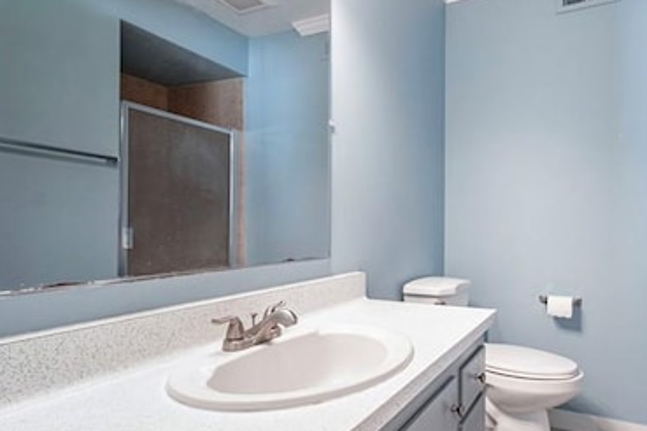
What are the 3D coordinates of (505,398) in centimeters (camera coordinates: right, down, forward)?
(72, 72, 143)

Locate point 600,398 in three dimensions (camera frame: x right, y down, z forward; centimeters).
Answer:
(133, 89, 164)

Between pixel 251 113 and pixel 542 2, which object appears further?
pixel 542 2

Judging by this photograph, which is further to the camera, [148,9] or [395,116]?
[395,116]

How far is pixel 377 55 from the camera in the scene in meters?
1.64

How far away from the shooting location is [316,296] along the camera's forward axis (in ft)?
4.14

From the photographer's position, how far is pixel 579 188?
1723mm

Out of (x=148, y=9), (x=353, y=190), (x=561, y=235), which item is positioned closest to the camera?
(x=148, y=9)

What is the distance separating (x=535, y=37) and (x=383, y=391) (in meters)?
1.99

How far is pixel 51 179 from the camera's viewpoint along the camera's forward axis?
83 centimetres

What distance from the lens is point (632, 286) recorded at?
5.15 feet

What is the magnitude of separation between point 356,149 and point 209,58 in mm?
592

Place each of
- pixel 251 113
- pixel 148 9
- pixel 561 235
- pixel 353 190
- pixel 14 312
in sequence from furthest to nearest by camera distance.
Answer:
pixel 561 235, pixel 353 190, pixel 251 113, pixel 148 9, pixel 14 312

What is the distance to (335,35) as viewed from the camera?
142 cm

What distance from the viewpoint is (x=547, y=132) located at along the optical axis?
1.82 m

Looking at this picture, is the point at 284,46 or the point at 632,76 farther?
the point at 632,76

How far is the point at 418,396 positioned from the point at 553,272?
143 centimetres

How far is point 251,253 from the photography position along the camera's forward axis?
3.83 feet

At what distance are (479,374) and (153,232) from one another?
0.91 metres

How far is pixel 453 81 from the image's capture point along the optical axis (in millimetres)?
2155

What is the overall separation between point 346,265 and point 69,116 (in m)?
0.89

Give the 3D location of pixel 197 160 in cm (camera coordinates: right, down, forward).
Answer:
(-28, -13, 108)

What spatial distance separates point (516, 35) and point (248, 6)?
1.47 metres
